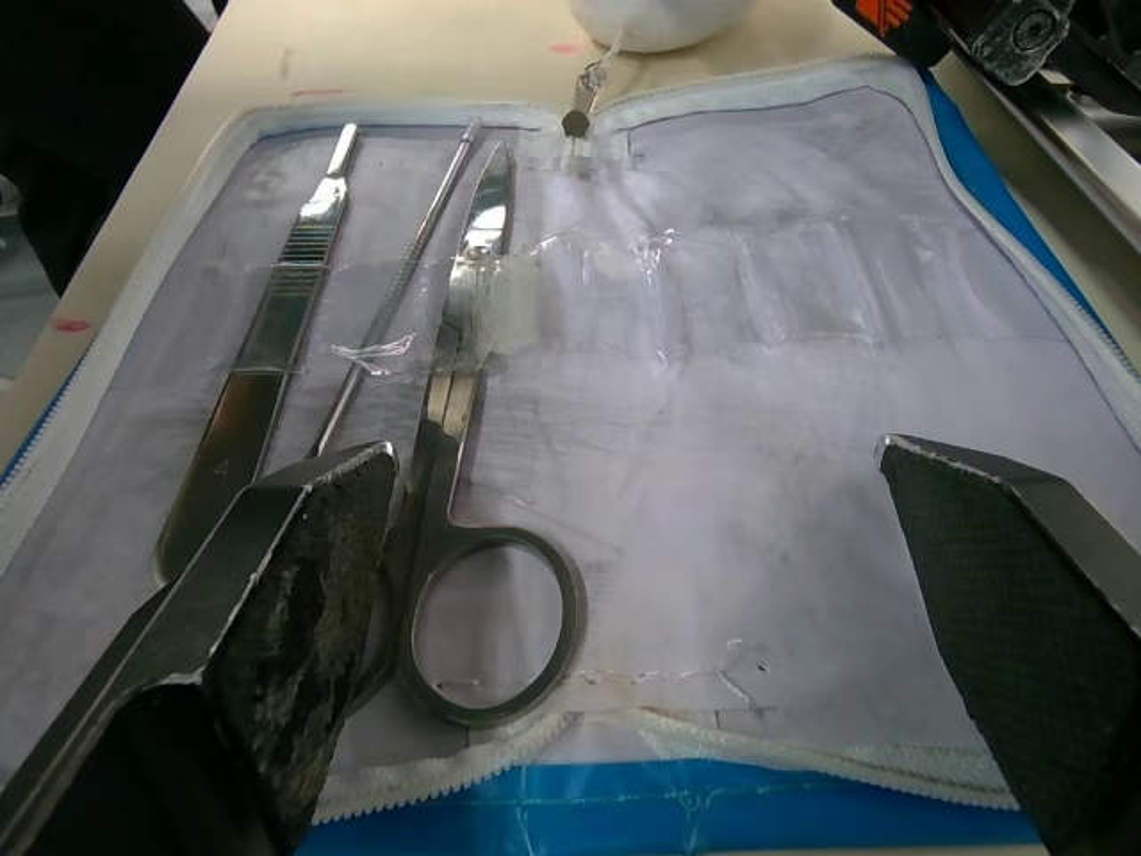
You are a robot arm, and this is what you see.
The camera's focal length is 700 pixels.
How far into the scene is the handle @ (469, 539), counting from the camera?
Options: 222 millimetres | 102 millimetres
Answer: 102 millimetres
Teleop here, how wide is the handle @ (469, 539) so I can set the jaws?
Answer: 24 millimetres
